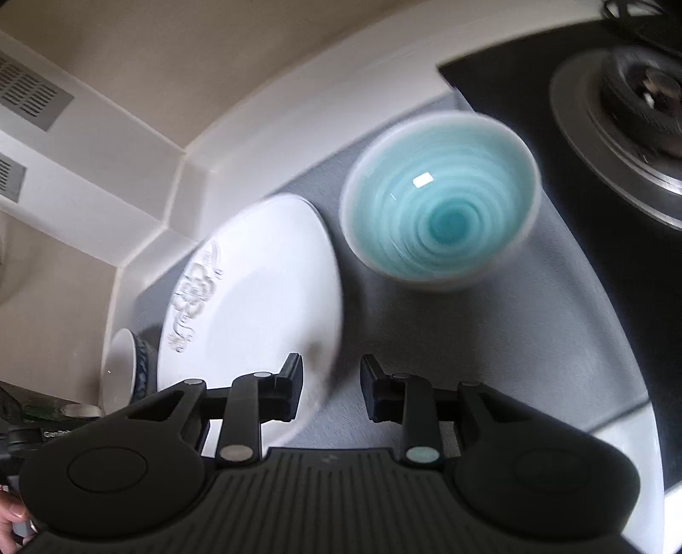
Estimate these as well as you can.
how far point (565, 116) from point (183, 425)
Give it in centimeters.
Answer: Around 28.1 centimetres.
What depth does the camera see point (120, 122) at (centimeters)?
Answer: Around 32.0 centimetres.
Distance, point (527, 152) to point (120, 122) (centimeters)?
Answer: Around 45.8 centimetres.
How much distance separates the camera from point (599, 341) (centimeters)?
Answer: Around 11.9 centimetres.
